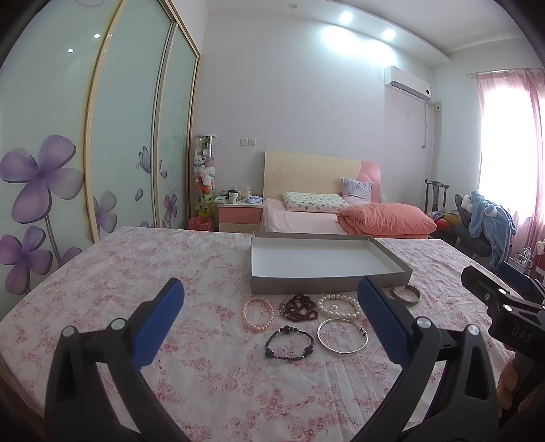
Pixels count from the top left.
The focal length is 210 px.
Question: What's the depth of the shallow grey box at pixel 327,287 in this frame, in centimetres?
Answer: 33.7

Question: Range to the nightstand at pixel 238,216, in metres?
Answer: 2.124

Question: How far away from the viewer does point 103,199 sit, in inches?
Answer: 33.1

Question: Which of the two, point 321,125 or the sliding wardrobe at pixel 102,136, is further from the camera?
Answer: point 321,125

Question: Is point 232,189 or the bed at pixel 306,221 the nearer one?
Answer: bed at pixel 306,221

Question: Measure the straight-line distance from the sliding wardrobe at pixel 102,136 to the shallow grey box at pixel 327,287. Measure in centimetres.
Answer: 119.8

